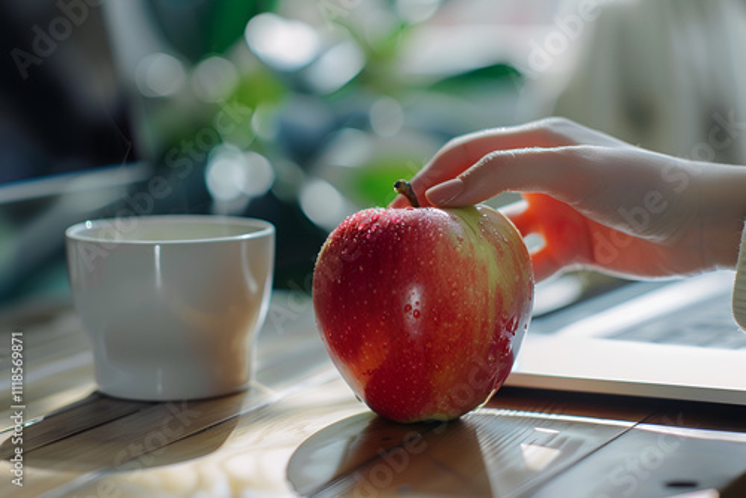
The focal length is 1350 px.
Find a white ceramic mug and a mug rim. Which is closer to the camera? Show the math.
White ceramic mug: pixel (172, 301), depth ≈ 53.6 cm
Mug rim: pixel (155, 219), depth ≈ 59.5 cm
Comparison: 53.6 < 59.5
Answer: white ceramic mug
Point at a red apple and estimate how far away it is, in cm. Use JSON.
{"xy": [424, 307], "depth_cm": 48.8}
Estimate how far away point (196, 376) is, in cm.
54.7
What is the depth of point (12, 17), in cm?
65.0
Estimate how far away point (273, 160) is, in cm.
87.6
